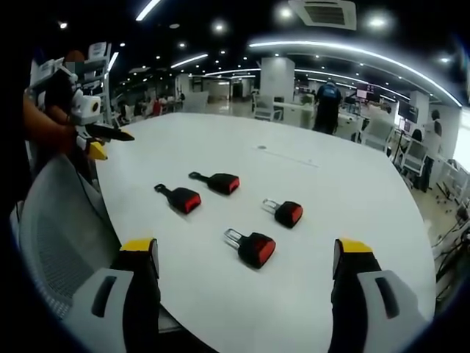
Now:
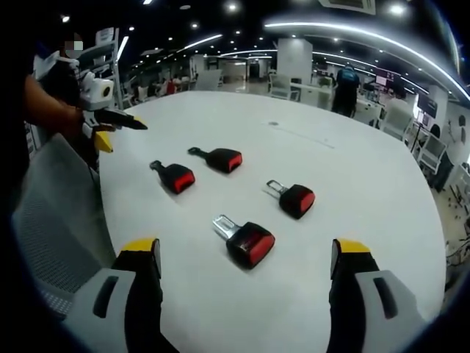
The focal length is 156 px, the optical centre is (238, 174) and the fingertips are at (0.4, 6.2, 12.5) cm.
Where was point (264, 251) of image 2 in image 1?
[268, 254]
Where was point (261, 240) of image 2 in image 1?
[266, 245]
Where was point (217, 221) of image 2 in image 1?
[226, 234]
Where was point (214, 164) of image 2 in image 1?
[214, 187]
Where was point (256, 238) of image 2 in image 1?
[262, 244]
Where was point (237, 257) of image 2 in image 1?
[248, 260]
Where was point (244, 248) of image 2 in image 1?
[254, 252]
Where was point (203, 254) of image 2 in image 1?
[218, 261]
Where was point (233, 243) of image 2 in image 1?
[243, 249]
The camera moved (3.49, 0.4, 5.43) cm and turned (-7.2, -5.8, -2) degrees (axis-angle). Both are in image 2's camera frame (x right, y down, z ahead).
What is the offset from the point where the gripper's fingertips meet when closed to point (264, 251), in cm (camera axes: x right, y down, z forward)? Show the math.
Same point in image 1: (268, 254)
Lens distortion: too large to triangulate
Estimated depth ~ 17.2 cm
Right of the camera ~ 3.2 cm
Down from the camera ~ 9.5 cm
Offset = (right, down, depth) - fingertips = (3.2, 9.5, 17.2) - (0.4, 6.2, 12.5) = (2.8, 3.3, 4.7) cm
Between the fingers? no
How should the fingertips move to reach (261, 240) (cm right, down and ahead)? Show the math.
Same point in image 1: (266, 245)
Lens distortion: small
Corrected for the turn = (266, 245) rotated by (7.2, 5.8, 2) degrees = (279, 225)
Parallax in x = 279 - 261 = 18 px
Pixels from centre = 279 - 238 = 41 px
Depth = (focal length * move right - pixels from centre * move ahead) / parallax = (156 * 3.49 - 41 * 5.43) / 18 = (544.44 - 222.63) / 18 = 321.81 / 18 = 17.9 cm
Right of the camera ~ 2.8 cm
Down from the camera ~ 8.2 cm
Offset = (right, down, depth) - fingertips = (2.8, 8.2, 17.9) - (0.4, 6.2, 12.5) = (2.4, 2.0, 5.4) cm
Between the fingers? no
